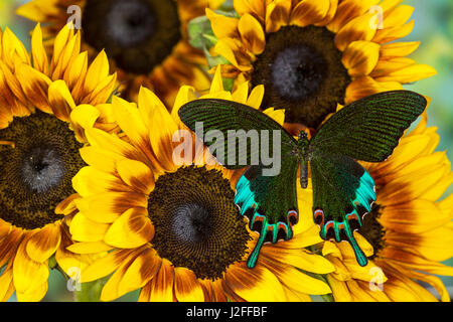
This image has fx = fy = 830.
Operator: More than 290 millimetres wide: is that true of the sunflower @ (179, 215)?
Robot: no
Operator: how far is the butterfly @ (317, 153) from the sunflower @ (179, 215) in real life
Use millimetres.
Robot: 68 millimetres
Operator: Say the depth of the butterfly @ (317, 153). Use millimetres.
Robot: 364 millimetres
